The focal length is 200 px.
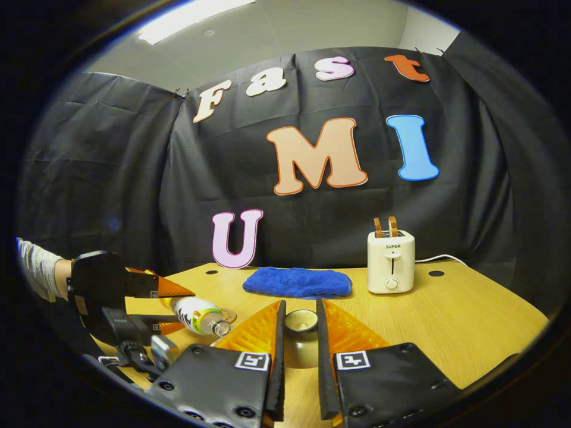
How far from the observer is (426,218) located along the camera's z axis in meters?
0.538

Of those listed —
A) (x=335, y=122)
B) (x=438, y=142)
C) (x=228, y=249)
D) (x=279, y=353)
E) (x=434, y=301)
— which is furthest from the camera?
(x=228, y=249)

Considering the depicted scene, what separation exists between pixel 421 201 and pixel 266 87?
0.995 metres

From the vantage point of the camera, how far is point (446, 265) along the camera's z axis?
475mm

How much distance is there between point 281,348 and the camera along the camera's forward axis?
2.94 inches

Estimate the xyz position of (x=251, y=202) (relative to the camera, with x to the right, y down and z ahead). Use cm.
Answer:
(-15.0, -5.8, 83.4)

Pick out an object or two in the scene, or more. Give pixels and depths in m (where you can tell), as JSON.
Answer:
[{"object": "folded towel", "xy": [297, 282], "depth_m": 0.528}, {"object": "tabletop", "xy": [456, 321]}, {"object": "toaster", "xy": [390, 261], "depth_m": 0.388}, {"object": "water bottle", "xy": [197, 316]}, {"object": "lid", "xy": [228, 315], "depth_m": 0.383}]

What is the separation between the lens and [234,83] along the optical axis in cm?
91.9

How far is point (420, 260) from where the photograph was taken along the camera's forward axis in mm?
560

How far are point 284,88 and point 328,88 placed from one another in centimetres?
23.4

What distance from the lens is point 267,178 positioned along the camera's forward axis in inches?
31.47

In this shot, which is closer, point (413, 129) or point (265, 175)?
point (413, 129)

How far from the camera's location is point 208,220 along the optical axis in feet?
3.052

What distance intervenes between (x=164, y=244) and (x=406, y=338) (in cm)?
135.2

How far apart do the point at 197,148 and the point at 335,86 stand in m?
0.840

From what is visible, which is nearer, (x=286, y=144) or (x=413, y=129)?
(x=413, y=129)

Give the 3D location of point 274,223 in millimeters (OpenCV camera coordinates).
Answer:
(-47, 47, 796)

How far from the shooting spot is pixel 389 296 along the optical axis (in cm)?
38.8
